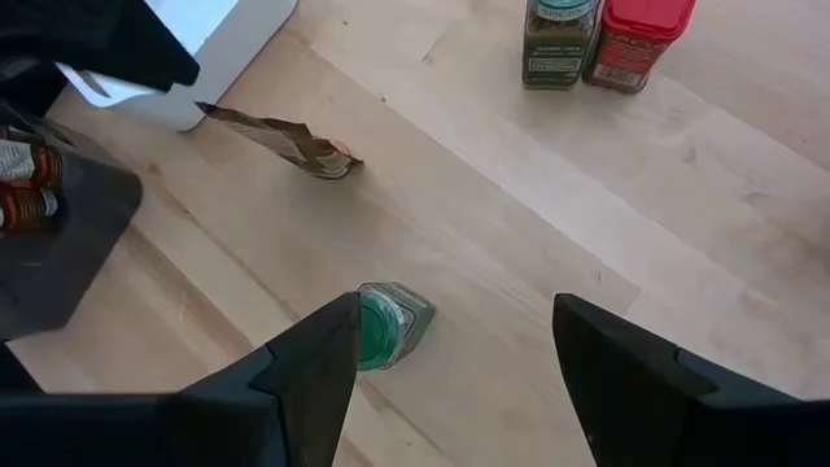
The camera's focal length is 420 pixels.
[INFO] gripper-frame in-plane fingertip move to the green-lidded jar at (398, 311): left 0.8 in, down 2.7 in
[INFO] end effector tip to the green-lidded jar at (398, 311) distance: 5.2 in
